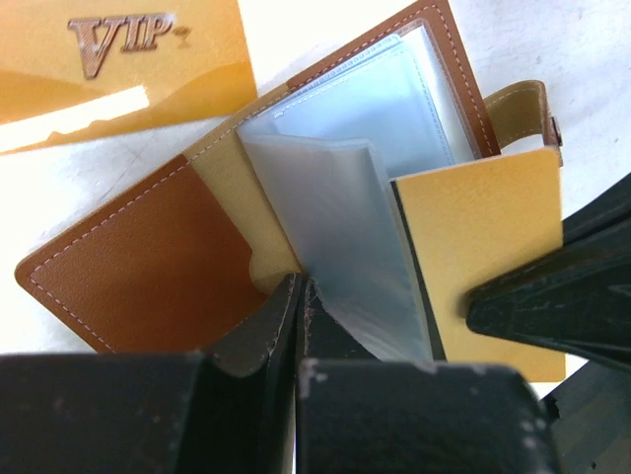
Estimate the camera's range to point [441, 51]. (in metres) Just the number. 0.130
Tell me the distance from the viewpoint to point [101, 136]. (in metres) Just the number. 0.115
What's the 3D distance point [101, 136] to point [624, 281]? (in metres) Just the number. 0.144
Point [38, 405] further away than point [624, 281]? No
